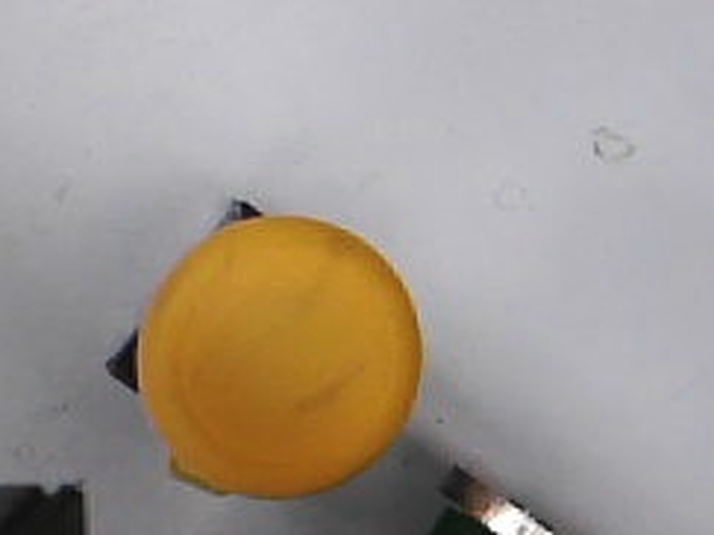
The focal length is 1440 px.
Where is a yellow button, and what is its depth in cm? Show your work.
Pixel: (277, 342)
Opposite edges: (139, 357), (421, 357)
Span in pixels = 421 - 139 = 282 px
Real span ≈ 3.8 cm
Distance = focal length * real span / span in pixels = 1440 * 3.8 / 282 = 19.4 cm
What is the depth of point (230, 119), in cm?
26.6
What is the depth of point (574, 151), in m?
0.283
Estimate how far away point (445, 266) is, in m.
0.275
